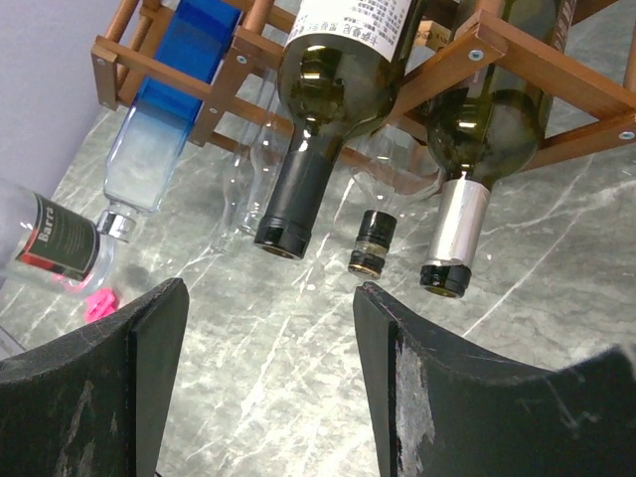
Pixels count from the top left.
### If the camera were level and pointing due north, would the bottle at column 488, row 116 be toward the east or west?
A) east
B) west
A

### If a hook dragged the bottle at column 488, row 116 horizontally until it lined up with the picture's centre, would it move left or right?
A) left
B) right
A

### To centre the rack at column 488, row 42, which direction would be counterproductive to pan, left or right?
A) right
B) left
B

